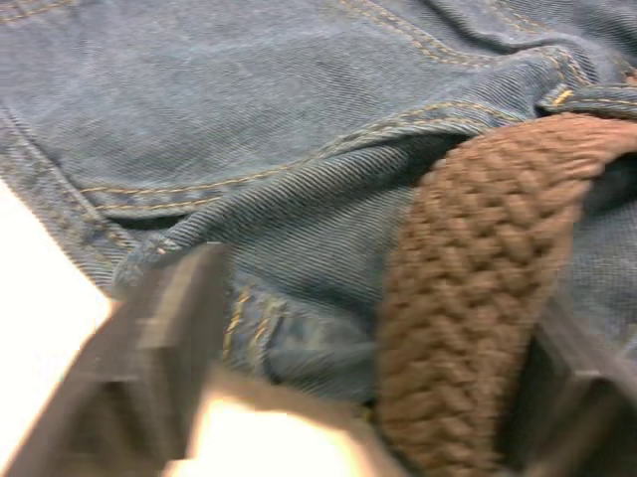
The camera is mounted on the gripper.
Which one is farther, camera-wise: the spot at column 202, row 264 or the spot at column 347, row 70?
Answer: The spot at column 347, row 70.
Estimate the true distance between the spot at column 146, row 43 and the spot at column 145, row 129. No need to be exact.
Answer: 4 centimetres.
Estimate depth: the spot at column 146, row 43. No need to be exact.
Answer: 14 centimetres.
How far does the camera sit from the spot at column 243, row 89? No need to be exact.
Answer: 13 centimetres.
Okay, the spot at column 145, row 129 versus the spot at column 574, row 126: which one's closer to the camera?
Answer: The spot at column 574, row 126.
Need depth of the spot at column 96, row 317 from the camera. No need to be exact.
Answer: 11 centimetres.
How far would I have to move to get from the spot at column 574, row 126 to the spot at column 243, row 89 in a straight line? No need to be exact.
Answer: 10 centimetres.
